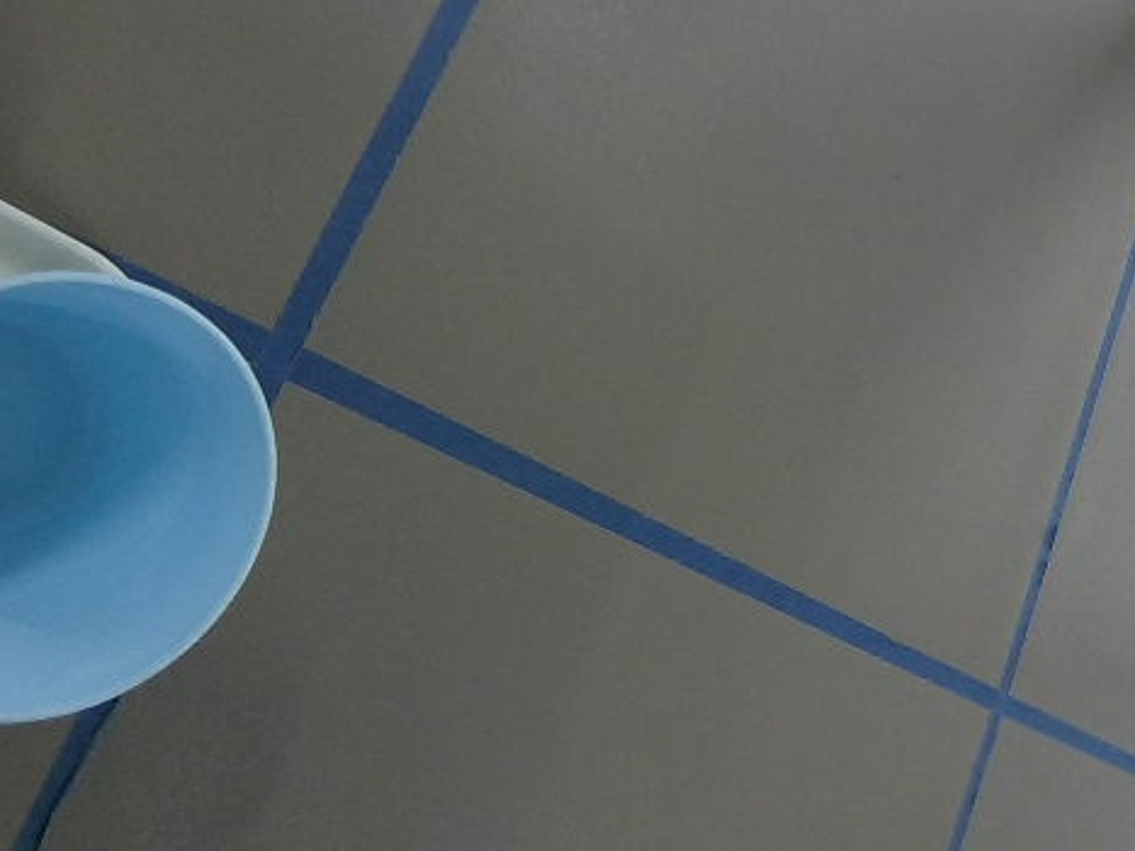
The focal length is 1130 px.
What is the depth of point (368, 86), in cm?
31.4
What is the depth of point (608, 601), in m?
0.38
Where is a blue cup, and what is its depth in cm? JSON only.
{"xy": [57, 443], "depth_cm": 26.0}
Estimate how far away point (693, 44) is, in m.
0.39
